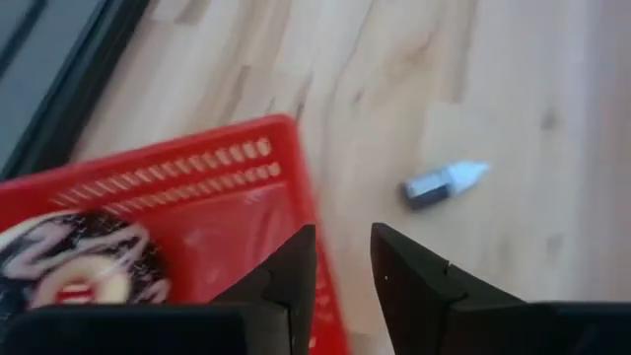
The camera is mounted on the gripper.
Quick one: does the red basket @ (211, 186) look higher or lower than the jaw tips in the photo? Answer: higher
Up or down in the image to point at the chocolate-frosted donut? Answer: down
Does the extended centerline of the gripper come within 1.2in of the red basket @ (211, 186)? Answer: no
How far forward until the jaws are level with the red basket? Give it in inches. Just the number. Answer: 3.0
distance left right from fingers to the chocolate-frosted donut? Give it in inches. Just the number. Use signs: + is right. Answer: -4.6
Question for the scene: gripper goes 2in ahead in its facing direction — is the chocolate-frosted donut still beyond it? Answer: no
